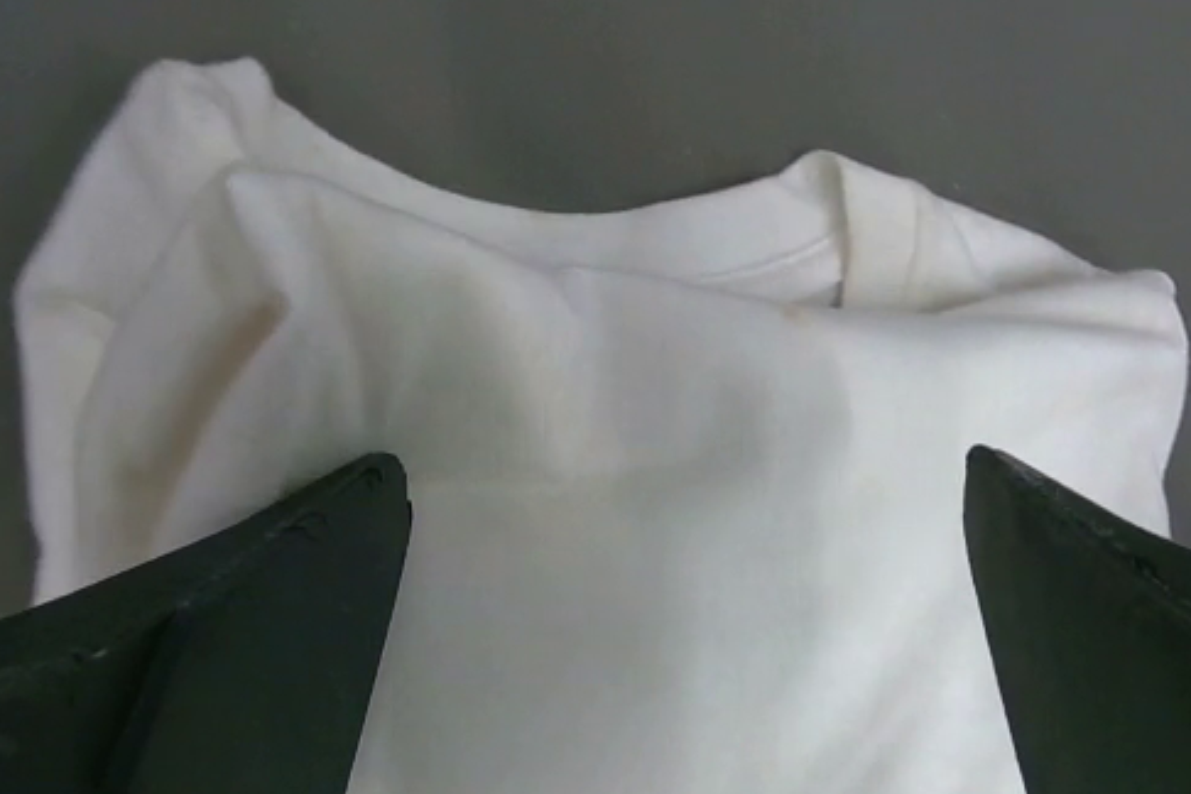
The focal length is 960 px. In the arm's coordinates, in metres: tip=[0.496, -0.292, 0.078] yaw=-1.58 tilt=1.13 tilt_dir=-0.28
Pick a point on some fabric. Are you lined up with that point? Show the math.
Fabric: pixel (687, 699)
Spot straight below the gripper: (632, 480)
Error right in the image ≈ 0.012 m
Error up in the image ≈ -0.037 m
Image right, in the arm's axes = (cos(yaw), sin(yaw)) = (cos(-1.58), sin(-1.58)) = (-0.009, -1.000)
Image up, in the arm's axes = (-sin(yaw), cos(yaw)) = (1.000, -0.009)
Move = error right · image right + error up · image up = 0.012 · (-0.009, -1.000) + (-0.037) · (1.000, -0.009) = (-0.037, -0.012) m
New position = tip + move = (0.496, -0.292) + (-0.037, -0.012) = (0.459, -0.304) m
Length of the move = √((-0.037)² + (-0.012)²) = 0.039 m
Lined up (within 0.02 m)? 0.039 ≥ 0.02, so no
